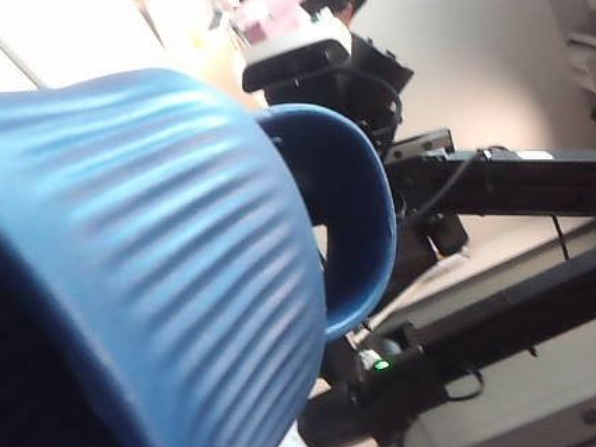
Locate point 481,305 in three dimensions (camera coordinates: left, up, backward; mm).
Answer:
(-171, -76, -608)

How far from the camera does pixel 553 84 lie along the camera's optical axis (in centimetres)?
286.8

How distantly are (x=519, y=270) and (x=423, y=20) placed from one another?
4.059 ft

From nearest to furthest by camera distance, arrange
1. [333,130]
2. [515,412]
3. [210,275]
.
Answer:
[210,275] → [333,130] → [515,412]

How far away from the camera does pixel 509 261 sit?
3.058m

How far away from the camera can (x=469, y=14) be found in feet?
9.550

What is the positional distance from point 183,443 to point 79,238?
29 millimetres

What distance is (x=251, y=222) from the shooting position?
114 mm

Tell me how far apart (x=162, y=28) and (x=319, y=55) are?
49.5 centimetres

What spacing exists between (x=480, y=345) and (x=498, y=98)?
253.0 centimetres

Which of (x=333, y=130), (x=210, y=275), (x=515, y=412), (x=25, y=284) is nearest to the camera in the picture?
(x=25, y=284)

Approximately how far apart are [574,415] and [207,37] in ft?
7.618

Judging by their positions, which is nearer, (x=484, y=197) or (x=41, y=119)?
(x=41, y=119)

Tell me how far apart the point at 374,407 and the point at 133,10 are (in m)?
0.574

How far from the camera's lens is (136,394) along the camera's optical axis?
0.074m

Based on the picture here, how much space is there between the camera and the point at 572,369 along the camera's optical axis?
8.841ft

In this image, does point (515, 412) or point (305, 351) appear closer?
point (305, 351)

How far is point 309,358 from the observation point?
127 millimetres

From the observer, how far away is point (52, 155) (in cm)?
8.4

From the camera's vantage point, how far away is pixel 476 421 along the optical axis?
2.719 m

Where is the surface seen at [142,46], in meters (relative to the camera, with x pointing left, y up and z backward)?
(0.194, 0.220, -0.774)

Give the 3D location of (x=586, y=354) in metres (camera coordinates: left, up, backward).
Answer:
(-1.177, -0.535, -2.712)

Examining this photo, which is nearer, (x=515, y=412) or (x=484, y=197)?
(x=484, y=197)
